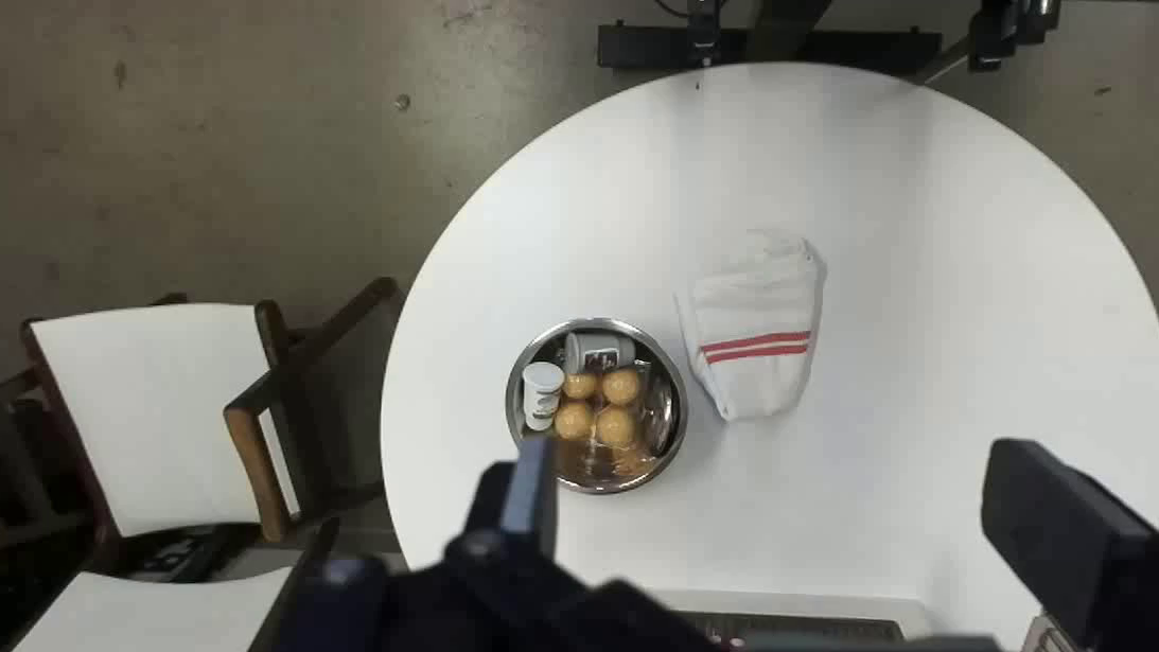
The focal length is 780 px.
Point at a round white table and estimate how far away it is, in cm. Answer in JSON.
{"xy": [1043, 319], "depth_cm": 89.9}
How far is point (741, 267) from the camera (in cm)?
89.5
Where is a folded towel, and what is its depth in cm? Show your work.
Location: (756, 307)
Endpoints: (750, 230), (750, 419)
Size in the image = 419 - 230 = 189 px
Real size ~ 22.0 cm
Depth = focal length * real size / size in the image = 780 * 22.0 / 189 = 90.8 cm
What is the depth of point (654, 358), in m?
0.878
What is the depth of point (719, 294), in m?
0.895
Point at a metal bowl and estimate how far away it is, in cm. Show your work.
Location: (631, 480)
Endpoints: (533, 342), (666, 465)
Size in the image = sqrt((666 - 533)**2 + (465 - 342)**2) = 181 px
Real size ~ 21.0 cm
Depth = focal length * real size / size in the image = 780 * 21.0 / 181 = 90.5 cm
